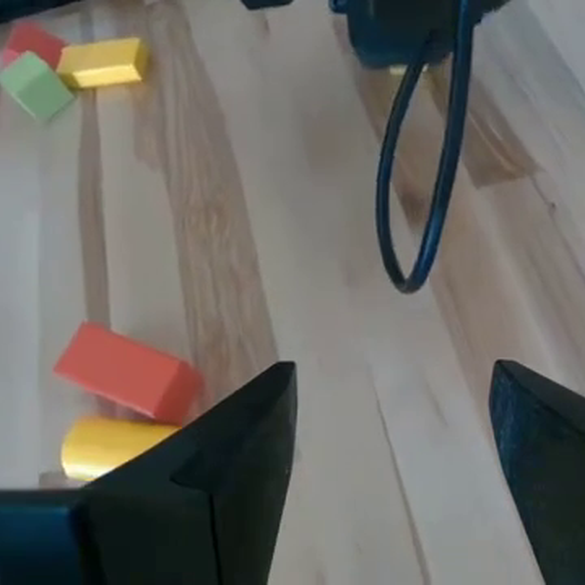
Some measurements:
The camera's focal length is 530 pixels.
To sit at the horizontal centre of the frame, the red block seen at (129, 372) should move right.
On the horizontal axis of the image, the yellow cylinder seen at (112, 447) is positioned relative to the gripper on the left.
